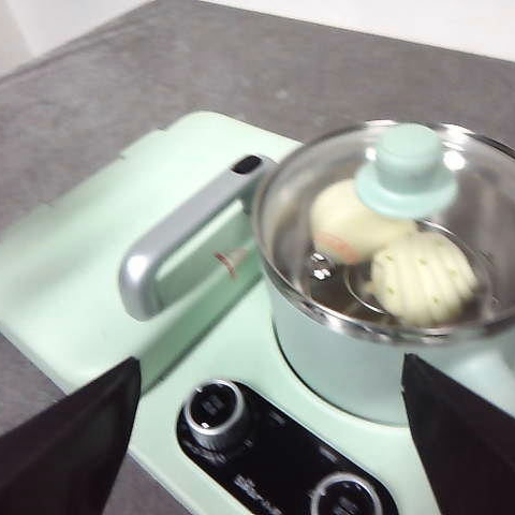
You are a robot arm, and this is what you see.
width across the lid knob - 0.042 meters
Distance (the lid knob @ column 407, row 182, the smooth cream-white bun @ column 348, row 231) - 0.067 meters
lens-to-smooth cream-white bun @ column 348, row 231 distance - 0.287 meters
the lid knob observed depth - 0.225 meters
